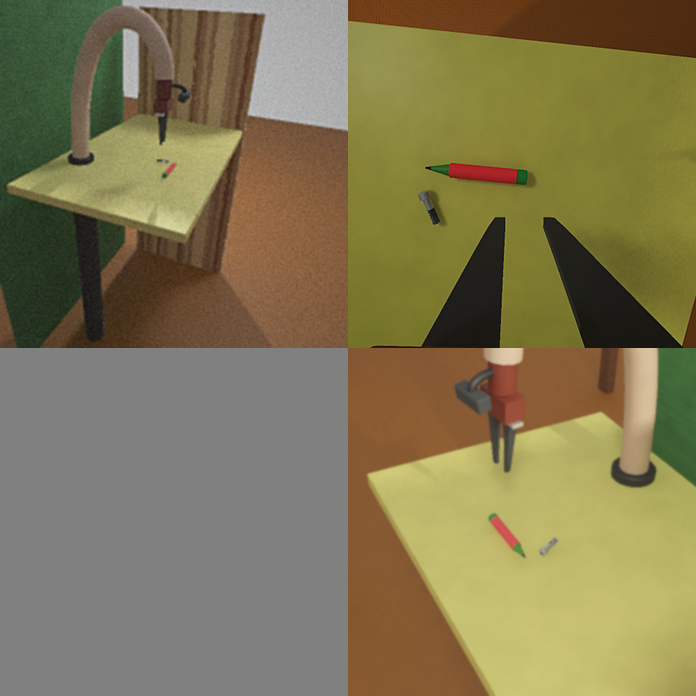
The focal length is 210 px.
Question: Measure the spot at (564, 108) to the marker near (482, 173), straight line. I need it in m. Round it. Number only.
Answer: 0.12

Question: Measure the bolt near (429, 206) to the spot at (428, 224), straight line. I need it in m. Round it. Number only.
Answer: 0.03

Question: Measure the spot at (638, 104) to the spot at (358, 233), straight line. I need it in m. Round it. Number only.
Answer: 0.39

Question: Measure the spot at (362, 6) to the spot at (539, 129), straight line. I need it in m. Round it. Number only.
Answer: 1.43

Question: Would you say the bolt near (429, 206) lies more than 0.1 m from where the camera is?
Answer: yes

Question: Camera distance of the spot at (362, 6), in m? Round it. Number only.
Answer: 1.02

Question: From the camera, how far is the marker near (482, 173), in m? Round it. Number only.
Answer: 0.24

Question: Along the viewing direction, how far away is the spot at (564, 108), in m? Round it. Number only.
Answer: 0.25

